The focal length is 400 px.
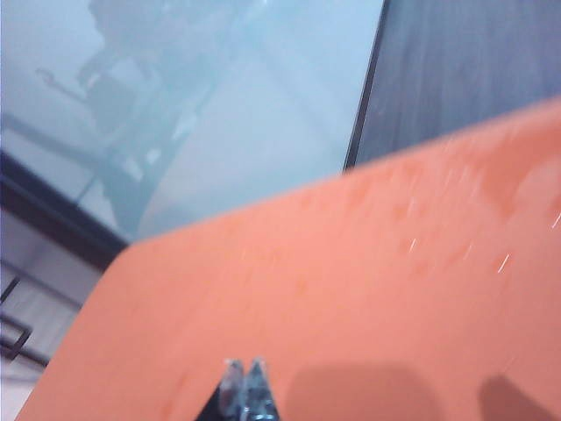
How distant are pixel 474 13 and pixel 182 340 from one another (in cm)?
188.1

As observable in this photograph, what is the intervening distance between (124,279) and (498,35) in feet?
5.270

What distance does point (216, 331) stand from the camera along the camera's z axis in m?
0.336

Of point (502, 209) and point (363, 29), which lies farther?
point (363, 29)

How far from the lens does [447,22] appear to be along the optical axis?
181.0cm

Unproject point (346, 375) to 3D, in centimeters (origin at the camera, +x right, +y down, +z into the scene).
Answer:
(3.6, 9.8, 23.6)

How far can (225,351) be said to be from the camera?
1.030ft

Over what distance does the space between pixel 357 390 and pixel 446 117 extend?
1.375m

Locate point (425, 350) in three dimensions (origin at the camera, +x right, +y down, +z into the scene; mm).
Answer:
(75, 76, 216)

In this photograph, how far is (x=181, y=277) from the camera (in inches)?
16.96

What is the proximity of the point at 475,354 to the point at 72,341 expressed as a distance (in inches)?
19.04

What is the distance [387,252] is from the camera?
0.899 ft

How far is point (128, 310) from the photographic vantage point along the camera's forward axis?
460 millimetres

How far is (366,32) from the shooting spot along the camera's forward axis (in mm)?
2017

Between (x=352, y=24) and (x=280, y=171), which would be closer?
(x=280, y=171)

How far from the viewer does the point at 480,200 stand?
25.2cm

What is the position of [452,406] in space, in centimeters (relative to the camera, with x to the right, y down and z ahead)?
(8.0, 9.4, 19.1)

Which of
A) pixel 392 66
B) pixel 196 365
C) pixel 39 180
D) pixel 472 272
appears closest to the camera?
pixel 472 272

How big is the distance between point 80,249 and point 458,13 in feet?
6.040

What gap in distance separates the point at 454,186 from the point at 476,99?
1281 mm

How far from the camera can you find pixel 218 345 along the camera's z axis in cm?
32.4

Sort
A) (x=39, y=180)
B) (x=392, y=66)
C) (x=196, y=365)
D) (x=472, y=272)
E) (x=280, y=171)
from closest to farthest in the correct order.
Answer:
(x=472, y=272), (x=196, y=365), (x=39, y=180), (x=280, y=171), (x=392, y=66)

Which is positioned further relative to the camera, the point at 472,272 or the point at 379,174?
the point at 379,174
